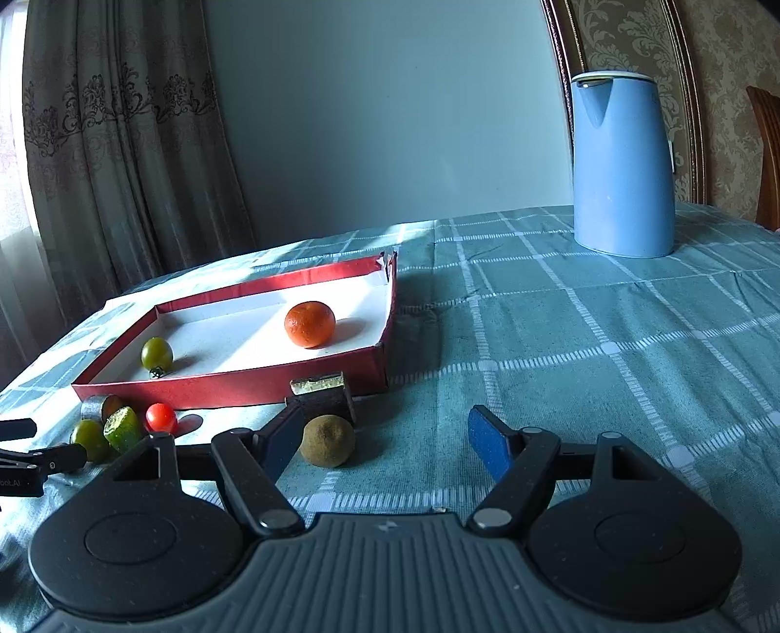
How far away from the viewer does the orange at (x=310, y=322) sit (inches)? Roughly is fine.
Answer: The camera is 12 in from the orange at (x=310, y=322).
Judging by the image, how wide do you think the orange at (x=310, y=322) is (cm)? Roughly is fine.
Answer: My estimate is 4 cm.
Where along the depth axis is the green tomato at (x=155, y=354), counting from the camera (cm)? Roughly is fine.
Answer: Approximately 30 cm.
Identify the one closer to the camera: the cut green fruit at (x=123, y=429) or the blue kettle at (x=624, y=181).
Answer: The closer one is the cut green fruit.
